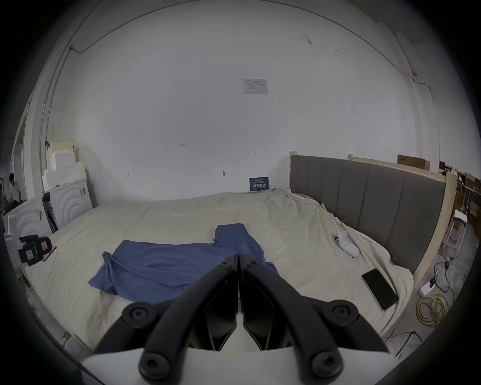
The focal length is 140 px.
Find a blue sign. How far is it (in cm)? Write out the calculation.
Location: (258, 183)
Edge pixels: (249, 184), (268, 183)
Apparent size = sqrt((268 - 249)^2 + (184 - 183)^2) = 19 px
Actual size: about 17.1 cm
Depth = focal length * actual size / apparent size = 140 * 17.1 / 19 = 126.0 cm
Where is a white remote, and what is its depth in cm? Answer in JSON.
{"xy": [341, 237], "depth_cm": 41.6}
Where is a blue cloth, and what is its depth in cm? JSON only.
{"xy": [142, 272], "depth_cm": 34.9}
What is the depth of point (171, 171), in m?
1.160
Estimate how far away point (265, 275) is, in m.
0.072
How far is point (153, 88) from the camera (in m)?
0.925
